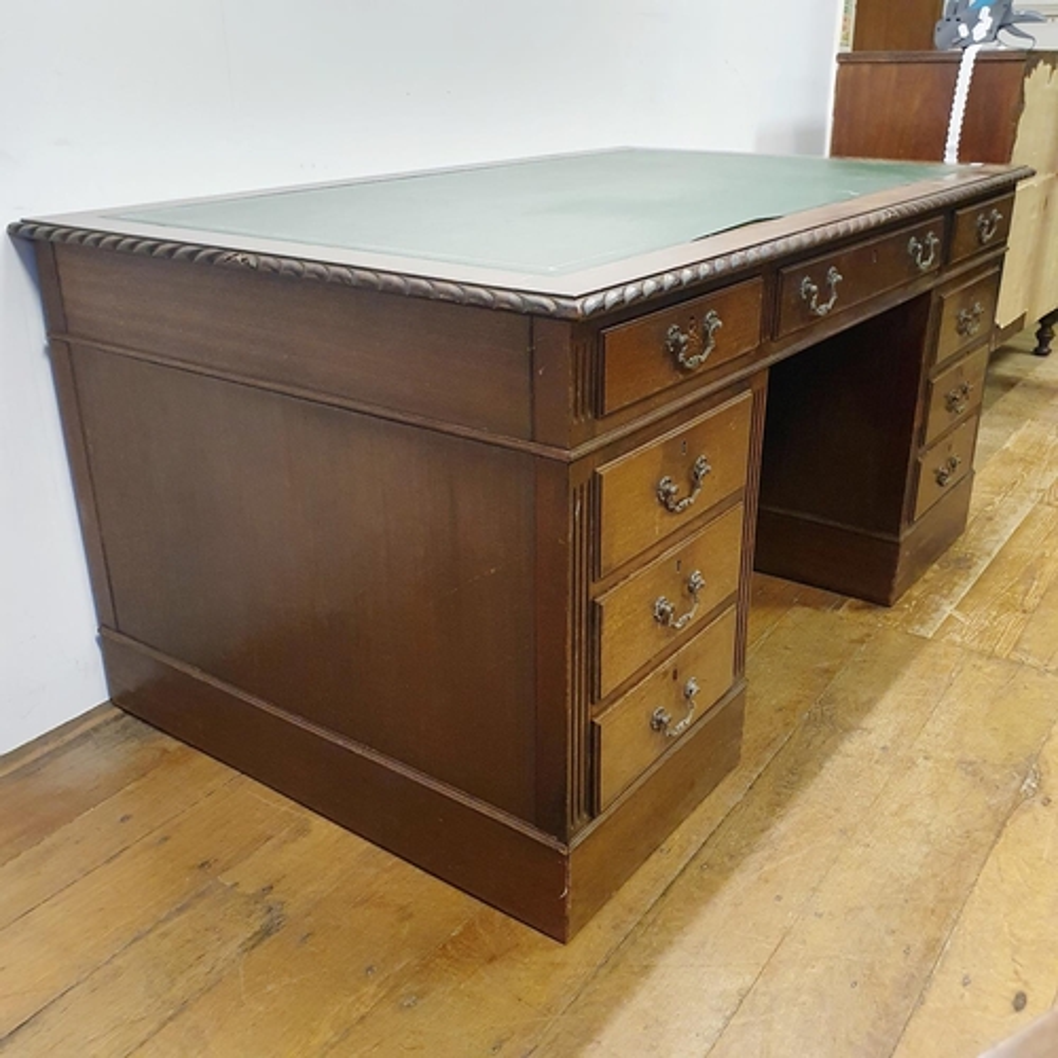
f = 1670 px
Looking at this photo, what's the depth of the desk side panel near <309, 339>?
(A) 3.3 feet
(B) 1.0 feet
(C) 1.8 feet
(D) 6.2 feet
(D)
dist the desk side panel near <309, 339> to the drawer front near <663, 707>?
(A) 2.0 feet
(B) 0.9 feet
(A)
For my depth test, please say which of the point at <604, 434> and the brass drawer handle near <667, 720> is the farther object.
(A) the brass drawer handle near <667, 720>
(B) the point at <604, 434>
(A)
please estimate depth for the drawer front near <663, 707>
(A) 6.7 feet
(B) 13.7 feet
(A)
How far does the camera sit from the point at <238, 7>?
(A) 11.5 feet
(B) 4.8 feet
(C) 7.4 feet
(C)
Camera-to-point at <73, 242> range?
(A) 6.6 feet
(B) 1.5 feet
(C) 3.2 feet
(A)
